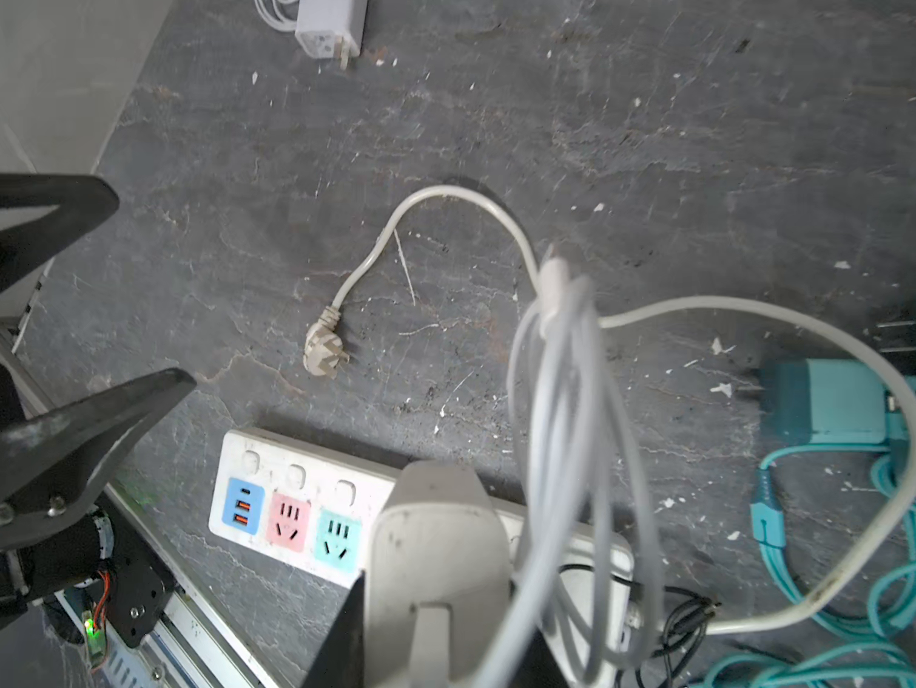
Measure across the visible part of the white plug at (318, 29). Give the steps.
Actual size ≈ 5.3 cm
Edges: (295, 26), (362, 35)
Size in the image = √((362 − 295)² + (35 − 26)²) = 68 px
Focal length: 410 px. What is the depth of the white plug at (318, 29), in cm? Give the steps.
Distance = focal length × actual size / size in the image = 410 × 5.3 / 68 = 32.0 cm
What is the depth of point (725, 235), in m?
0.252
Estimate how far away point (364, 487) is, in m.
0.282
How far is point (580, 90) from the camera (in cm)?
28.5
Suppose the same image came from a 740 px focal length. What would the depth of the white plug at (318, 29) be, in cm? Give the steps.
Distance = focal length × actual size / size in the image = 740 × 5.3 / 68 = 57.7 cm
